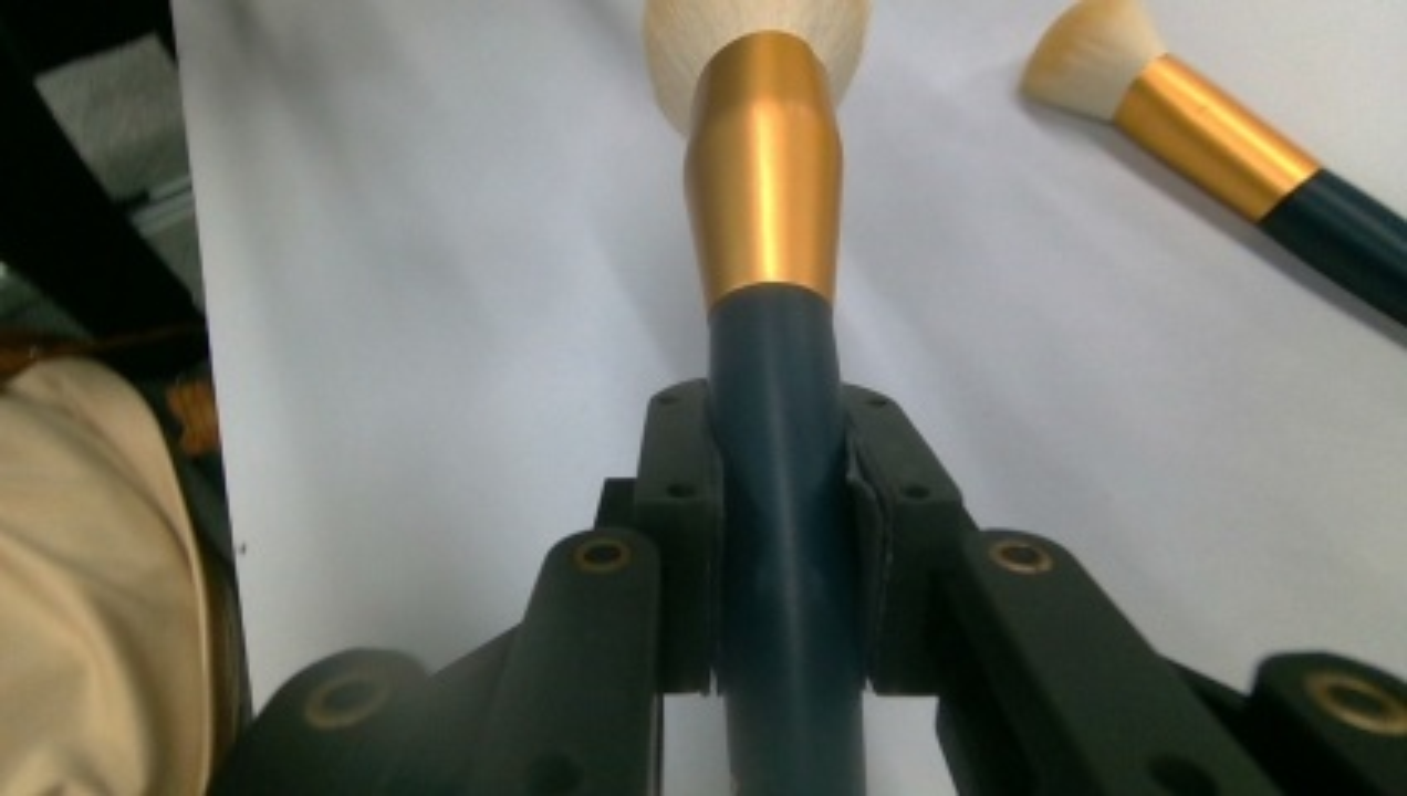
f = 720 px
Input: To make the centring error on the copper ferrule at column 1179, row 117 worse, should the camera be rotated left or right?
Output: left
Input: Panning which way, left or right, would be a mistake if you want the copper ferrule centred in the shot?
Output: left
